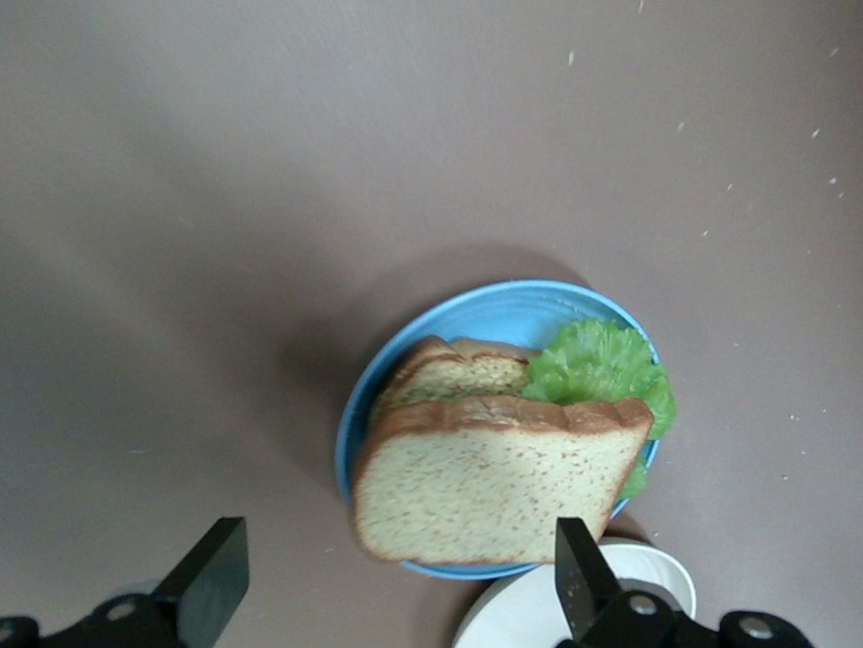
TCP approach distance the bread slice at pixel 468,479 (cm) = 7.6
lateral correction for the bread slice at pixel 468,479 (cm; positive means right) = 2.5
